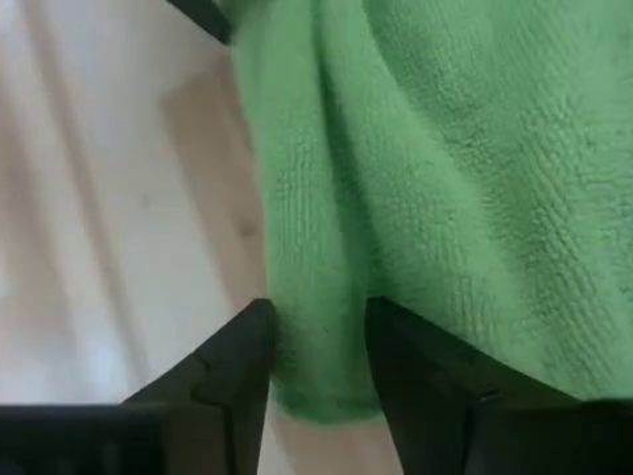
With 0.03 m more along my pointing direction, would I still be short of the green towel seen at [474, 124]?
Nope.
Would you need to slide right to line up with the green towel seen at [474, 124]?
Yep.
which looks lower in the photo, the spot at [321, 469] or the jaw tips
The spot at [321, 469].
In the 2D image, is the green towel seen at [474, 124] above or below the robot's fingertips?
Above.
